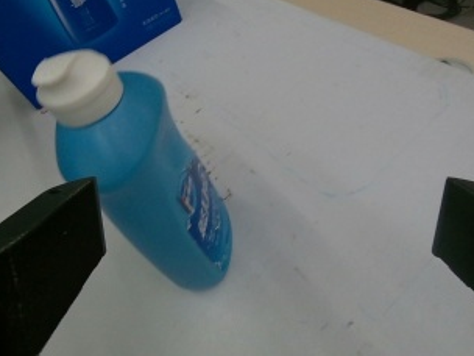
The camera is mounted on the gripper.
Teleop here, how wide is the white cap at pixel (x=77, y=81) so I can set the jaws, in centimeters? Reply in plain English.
About 3.3 centimetres, judging by the image.
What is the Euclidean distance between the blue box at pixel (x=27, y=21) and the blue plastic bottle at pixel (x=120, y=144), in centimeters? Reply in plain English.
Close to 35.2 centimetres.
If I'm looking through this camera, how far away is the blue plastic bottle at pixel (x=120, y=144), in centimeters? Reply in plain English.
I'd say 15.3 centimetres.
